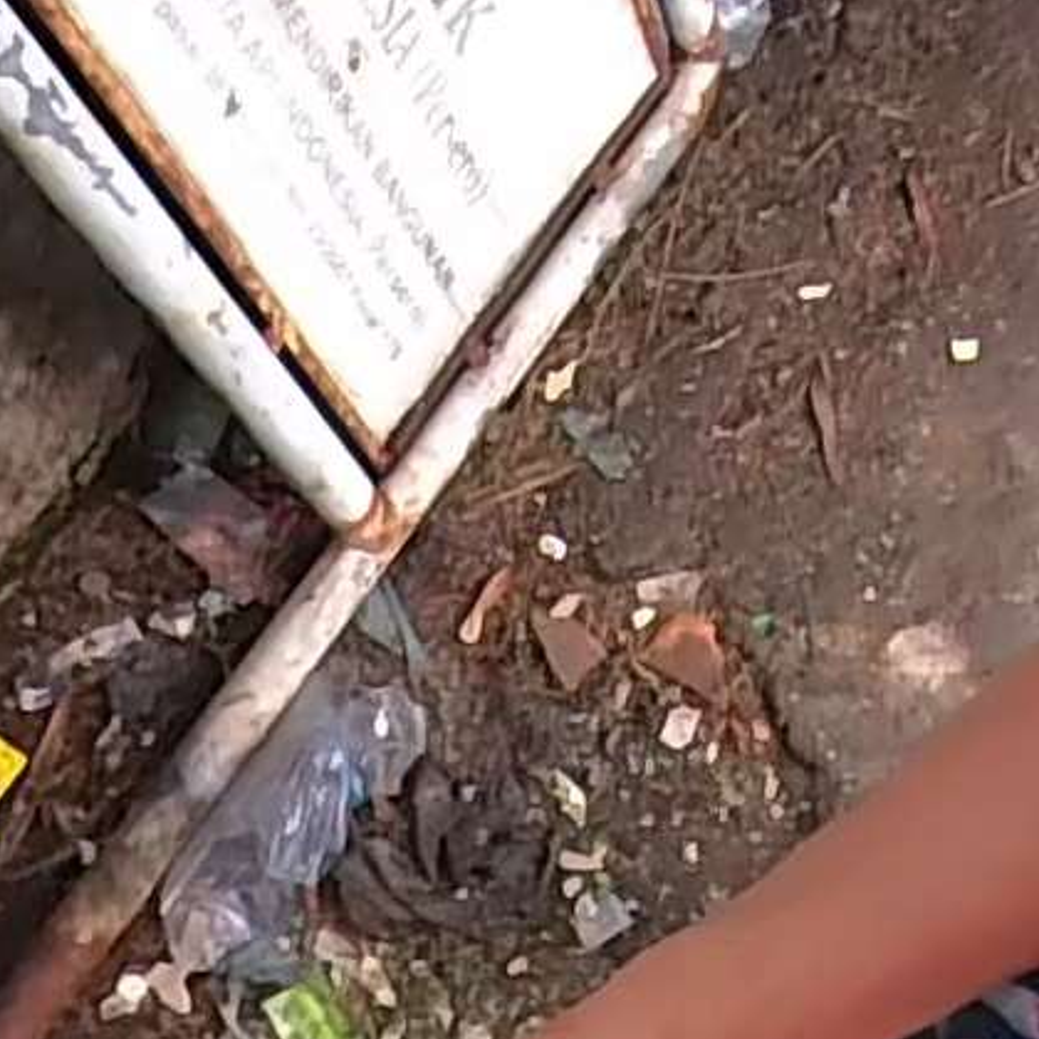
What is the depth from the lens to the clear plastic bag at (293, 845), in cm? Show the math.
Opposite edges: (373, 686), (195, 976)
True size across the view ≈ 30.5 cm
Apparent size = √((373 - 195)² + (976 - 686)²) = 340 px
Focal length ≈ 1530 px
Distance = focal length · true size / apparent size = 1530 · 30.5 / 340 = 137.2 cm
